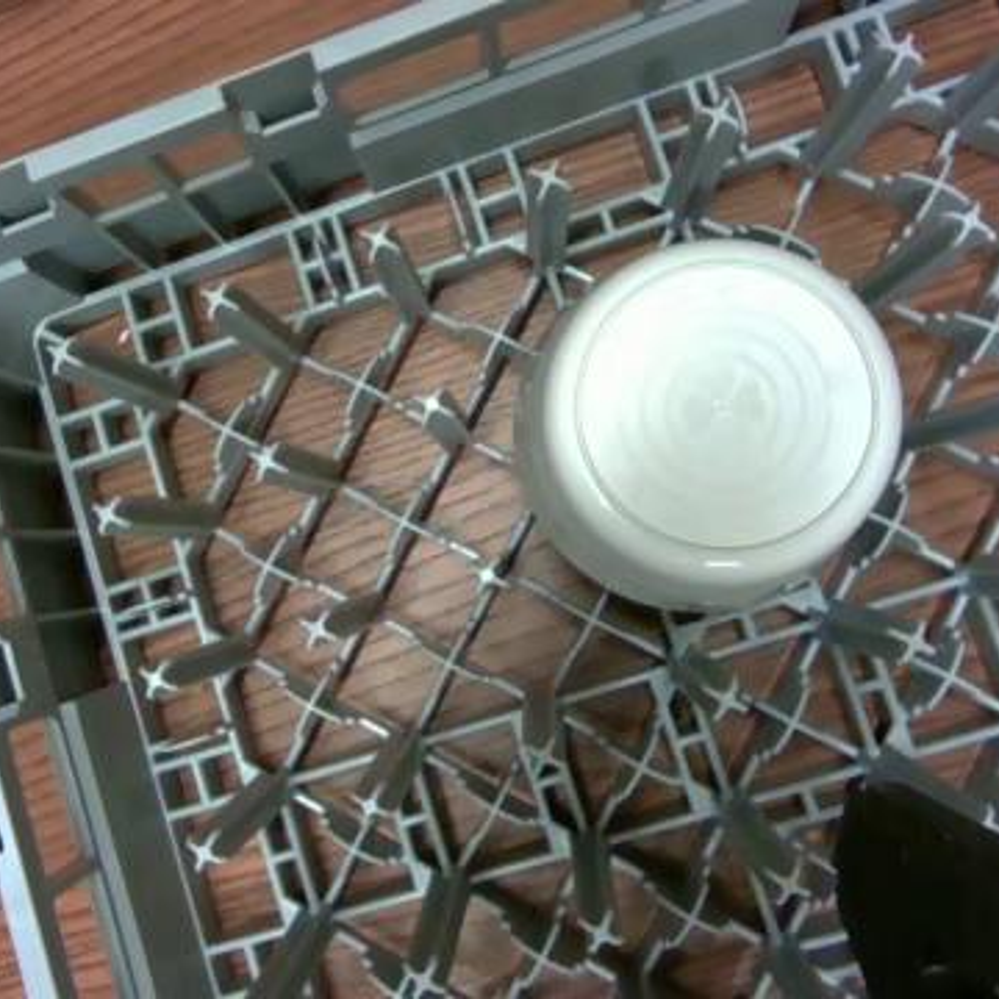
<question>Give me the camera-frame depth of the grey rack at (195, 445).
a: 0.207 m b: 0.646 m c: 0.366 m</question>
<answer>c: 0.366 m</answer>
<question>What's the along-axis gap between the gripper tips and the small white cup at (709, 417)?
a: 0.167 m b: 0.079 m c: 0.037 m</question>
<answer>a: 0.167 m</answer>
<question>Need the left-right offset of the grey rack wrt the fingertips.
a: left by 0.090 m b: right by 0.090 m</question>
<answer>a: left by 0.090 m</answer>
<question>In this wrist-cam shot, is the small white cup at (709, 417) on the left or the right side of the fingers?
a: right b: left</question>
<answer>a: right</answer>
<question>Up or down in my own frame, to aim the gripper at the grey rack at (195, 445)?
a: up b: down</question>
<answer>b: down</answer>
